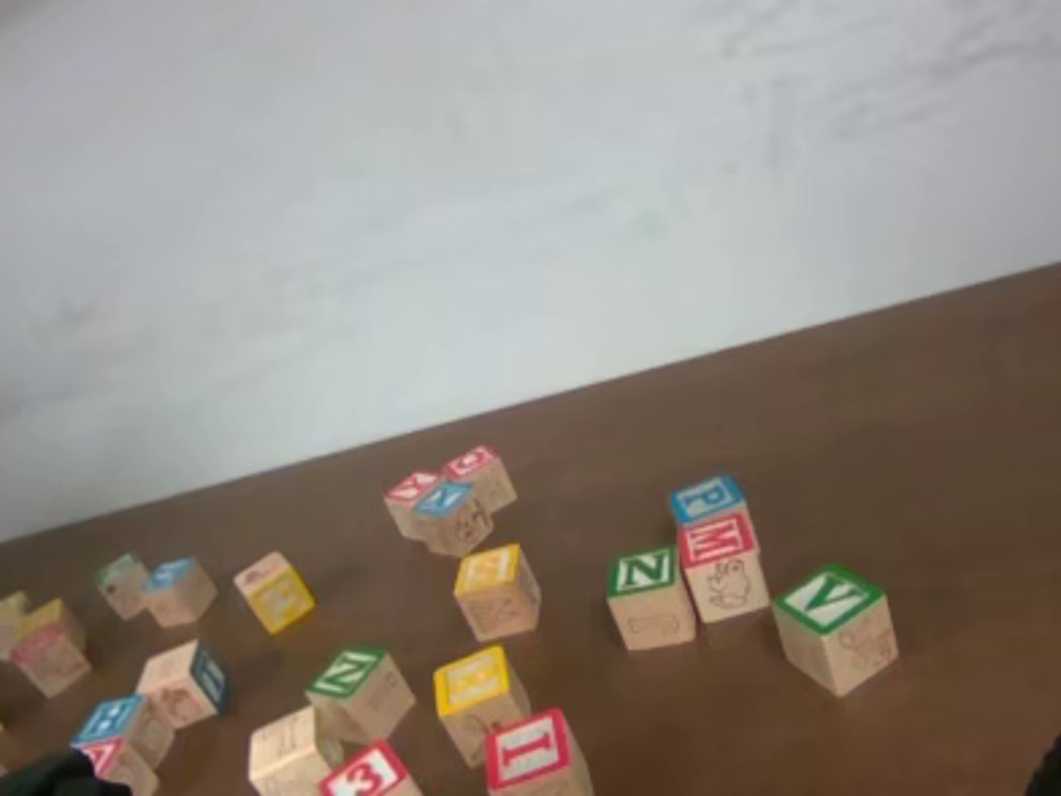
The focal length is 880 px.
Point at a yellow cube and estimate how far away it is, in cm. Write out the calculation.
Location: (274, 586)
Edge pixels: (257, 565), (294, 621)
Size in the image = sqrt((294 - 257)^2 + (621 - 565)^2) = 67 px
Actual size ≈ 3.9 cm
Depth = focal length * actual size / size in the image = 880 * 3.9 / 67 = 51.2 cm
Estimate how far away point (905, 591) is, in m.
0.350
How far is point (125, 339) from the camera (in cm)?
70.1
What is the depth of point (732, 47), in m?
0.512
